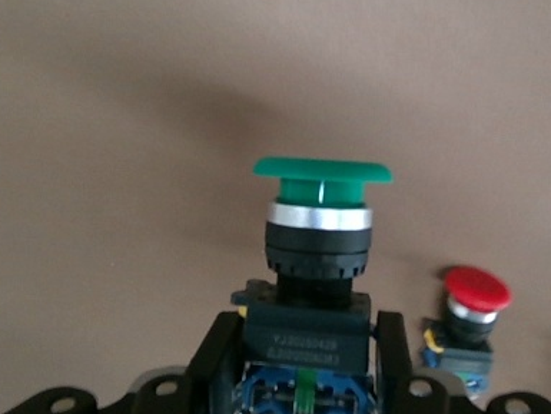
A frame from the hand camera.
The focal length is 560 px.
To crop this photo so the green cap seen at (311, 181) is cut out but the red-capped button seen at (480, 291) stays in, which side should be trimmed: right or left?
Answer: Left
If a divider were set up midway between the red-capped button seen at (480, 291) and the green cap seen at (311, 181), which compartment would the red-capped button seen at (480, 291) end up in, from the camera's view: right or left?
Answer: Right
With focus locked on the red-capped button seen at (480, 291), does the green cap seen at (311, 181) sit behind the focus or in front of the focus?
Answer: In front of the focus
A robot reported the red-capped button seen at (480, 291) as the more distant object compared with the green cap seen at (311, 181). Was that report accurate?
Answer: Yes
